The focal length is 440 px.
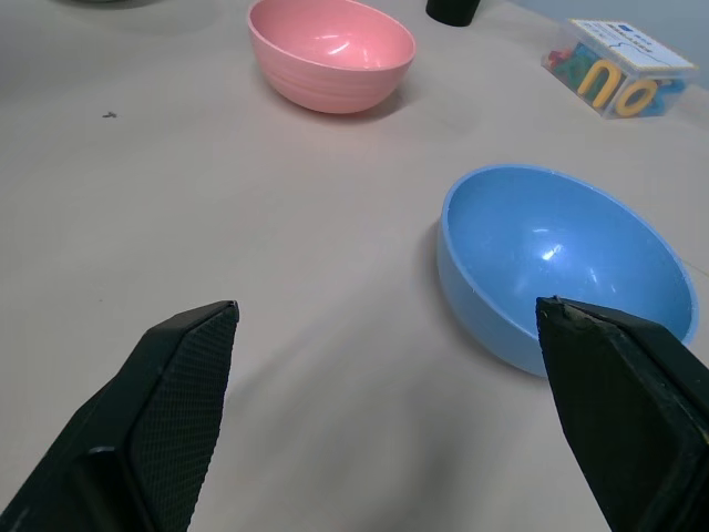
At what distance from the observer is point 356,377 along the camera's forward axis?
0.677ft

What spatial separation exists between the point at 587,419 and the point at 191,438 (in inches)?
2.77

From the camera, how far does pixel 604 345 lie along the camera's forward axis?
73 mm

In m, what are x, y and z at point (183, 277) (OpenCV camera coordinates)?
(-0.085, 0.006, 0.224)

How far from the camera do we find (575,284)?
25.6 cm

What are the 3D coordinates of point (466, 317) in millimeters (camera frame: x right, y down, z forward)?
(57, 25, 212)

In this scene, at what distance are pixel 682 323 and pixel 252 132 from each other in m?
0.283

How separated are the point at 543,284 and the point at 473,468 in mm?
121

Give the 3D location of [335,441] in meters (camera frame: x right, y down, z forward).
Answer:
(-0.006, 0.075, 0.185)

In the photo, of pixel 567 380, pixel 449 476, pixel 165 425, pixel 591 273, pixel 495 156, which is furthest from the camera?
pixel 495 156

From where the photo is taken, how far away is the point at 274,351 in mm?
206

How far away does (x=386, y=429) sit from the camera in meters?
0.193

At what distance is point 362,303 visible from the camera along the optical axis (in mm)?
235

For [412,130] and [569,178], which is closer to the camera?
[569,178]

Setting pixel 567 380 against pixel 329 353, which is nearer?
pixel 567 380

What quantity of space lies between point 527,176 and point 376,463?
18.3 centimetres

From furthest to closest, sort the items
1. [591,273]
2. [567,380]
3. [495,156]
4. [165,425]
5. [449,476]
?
[495,156]
[591,273]
[449,476]
[567,380]
[165,425]

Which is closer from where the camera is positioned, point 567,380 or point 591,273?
point 567,380

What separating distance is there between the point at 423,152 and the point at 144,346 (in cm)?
30.2

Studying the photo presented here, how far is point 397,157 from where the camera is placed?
0.329 m

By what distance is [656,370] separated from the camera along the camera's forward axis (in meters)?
0.066

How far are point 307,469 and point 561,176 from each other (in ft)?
0.710

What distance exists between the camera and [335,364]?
0.685ft
